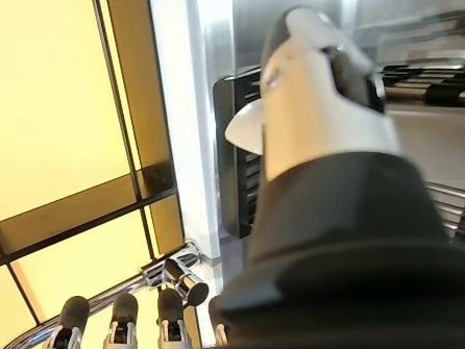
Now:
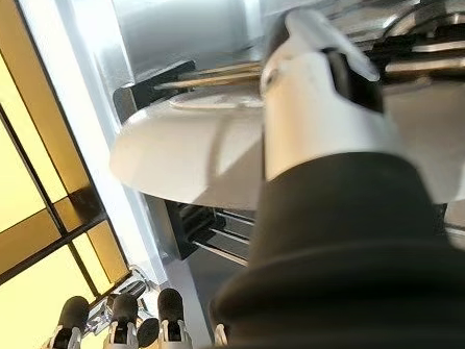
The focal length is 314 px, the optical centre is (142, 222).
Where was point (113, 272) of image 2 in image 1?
[167, 243]
